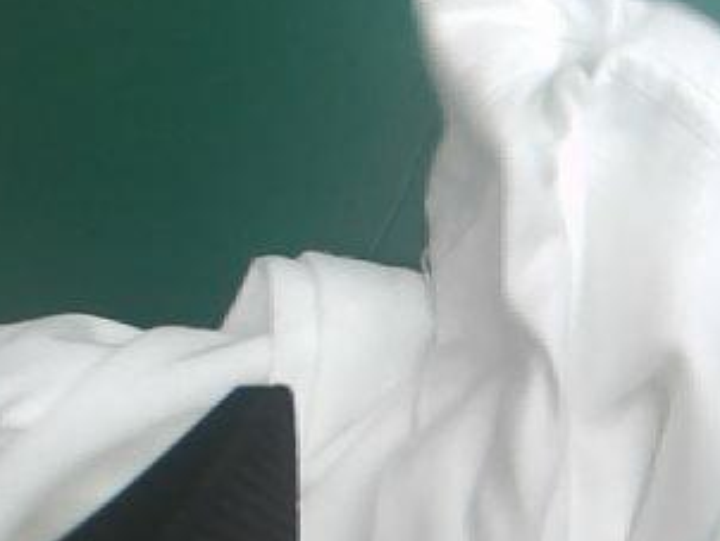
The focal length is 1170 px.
distance from camera to point (385, 253): 0.253 m
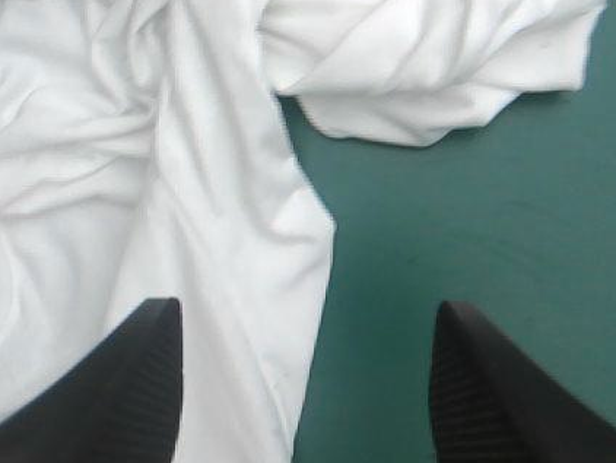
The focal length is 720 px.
distance from camera to point (378, 238): 0.319 m
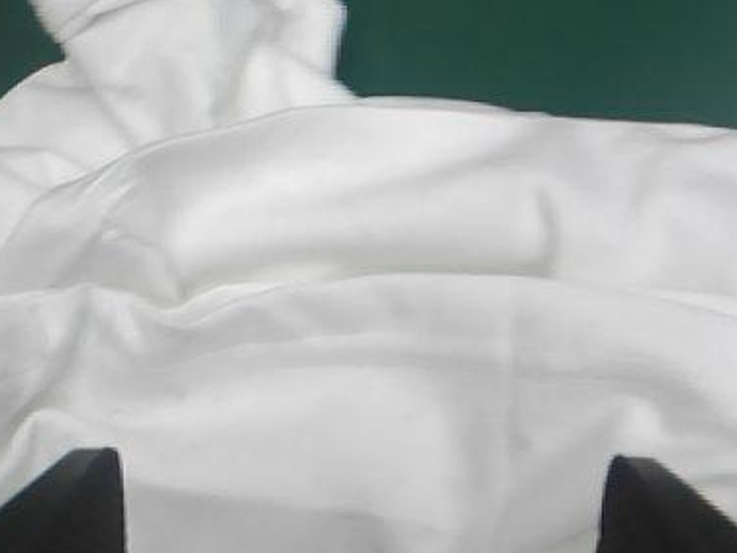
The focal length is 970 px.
distance from camera to point (581, 210): 0.237 m
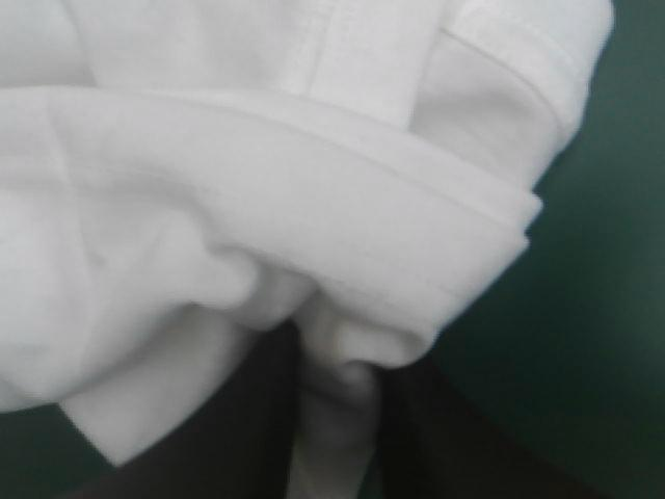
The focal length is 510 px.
distance from camera to point (606, 68): 0.109 m
